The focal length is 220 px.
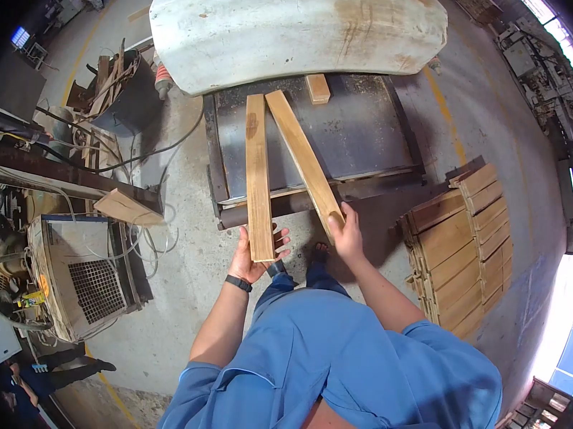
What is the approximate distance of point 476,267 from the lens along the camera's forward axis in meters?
1.146

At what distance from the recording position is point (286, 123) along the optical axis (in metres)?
0.582

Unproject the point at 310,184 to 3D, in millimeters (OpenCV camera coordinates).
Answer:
(64, -82, 591)

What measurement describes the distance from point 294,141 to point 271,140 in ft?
0.318

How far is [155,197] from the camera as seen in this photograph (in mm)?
1416

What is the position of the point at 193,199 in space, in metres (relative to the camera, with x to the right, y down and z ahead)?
(-0.639, -0.107, 1.414)

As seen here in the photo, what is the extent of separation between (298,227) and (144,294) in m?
1.276

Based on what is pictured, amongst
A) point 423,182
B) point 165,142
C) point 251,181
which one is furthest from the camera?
point 165,142

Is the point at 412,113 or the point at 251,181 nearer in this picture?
the point at 251,181

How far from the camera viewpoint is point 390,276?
1.480 metres

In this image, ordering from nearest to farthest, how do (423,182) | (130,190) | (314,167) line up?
1. (314,167)
2. (423,182)
3. (130,190)

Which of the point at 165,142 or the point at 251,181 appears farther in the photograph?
the point at 165,142

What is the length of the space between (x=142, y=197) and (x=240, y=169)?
0.985 meters

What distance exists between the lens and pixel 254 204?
1.672 feet

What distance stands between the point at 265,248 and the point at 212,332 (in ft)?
0.722

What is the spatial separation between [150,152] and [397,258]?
2.098m

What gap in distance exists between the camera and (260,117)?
562mm

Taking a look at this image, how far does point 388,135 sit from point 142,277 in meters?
1.740

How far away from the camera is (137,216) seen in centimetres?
115.5

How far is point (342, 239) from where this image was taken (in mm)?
519

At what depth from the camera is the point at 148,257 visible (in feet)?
4.590

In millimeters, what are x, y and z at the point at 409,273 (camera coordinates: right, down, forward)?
(961, 460, 1495)
